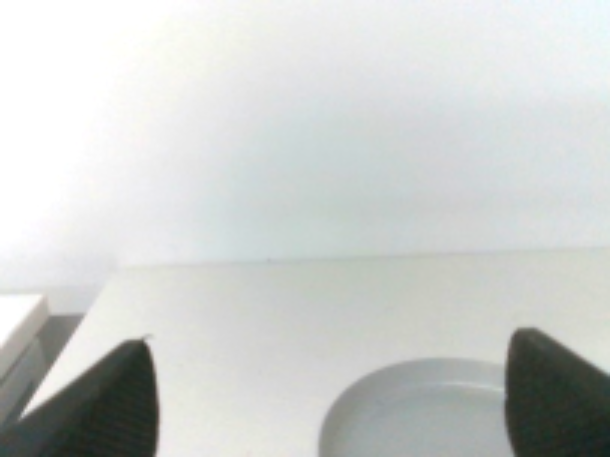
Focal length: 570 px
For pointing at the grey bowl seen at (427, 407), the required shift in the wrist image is down.
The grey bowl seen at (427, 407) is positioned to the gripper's right.
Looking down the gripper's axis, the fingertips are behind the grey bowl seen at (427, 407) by 241 millimeters.
